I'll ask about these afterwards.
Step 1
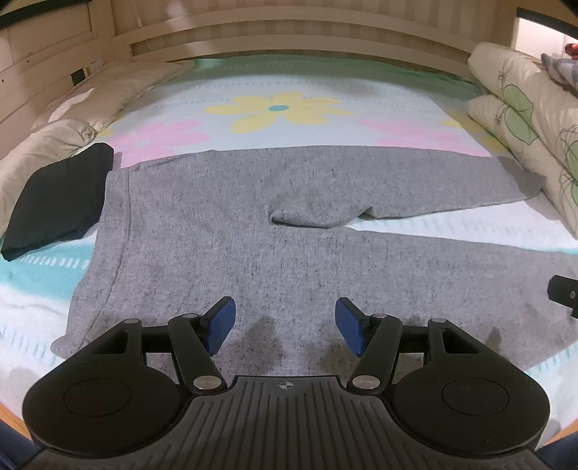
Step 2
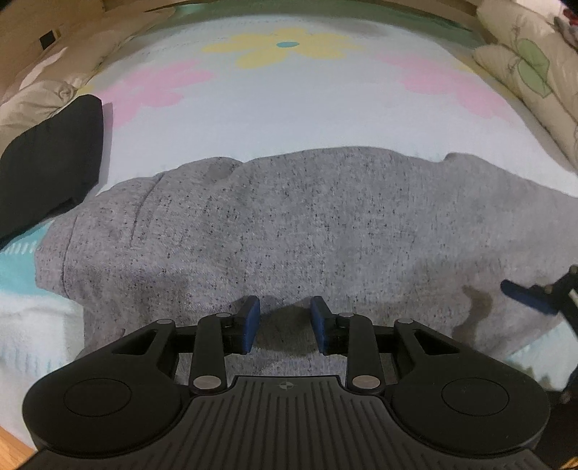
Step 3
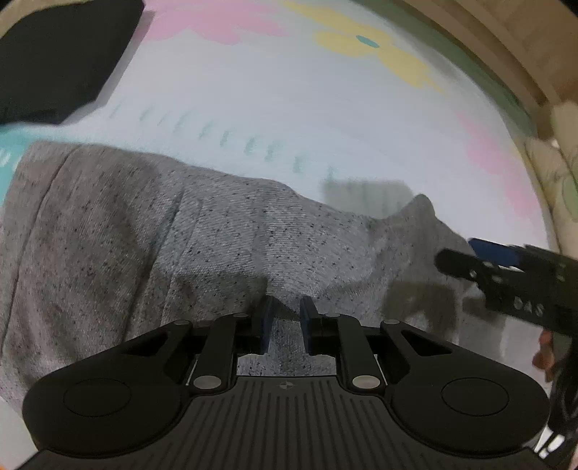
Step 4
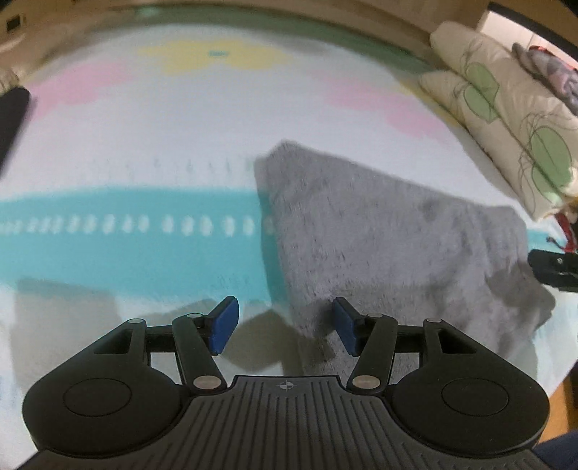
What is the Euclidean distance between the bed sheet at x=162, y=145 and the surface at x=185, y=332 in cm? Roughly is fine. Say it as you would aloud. twenty-five centimetres
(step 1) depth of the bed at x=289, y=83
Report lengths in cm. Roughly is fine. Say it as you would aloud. seventy-five centimetres
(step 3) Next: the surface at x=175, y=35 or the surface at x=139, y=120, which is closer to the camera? the surface at x=139, y=120
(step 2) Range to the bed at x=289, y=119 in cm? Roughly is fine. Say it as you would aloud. thirty-two centimetres
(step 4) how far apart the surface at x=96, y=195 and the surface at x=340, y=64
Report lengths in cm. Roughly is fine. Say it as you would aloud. sixty-seven centimetres
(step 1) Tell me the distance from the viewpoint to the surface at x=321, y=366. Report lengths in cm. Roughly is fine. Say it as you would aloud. twenty centimetres
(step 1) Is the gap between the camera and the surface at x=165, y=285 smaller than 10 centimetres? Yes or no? no
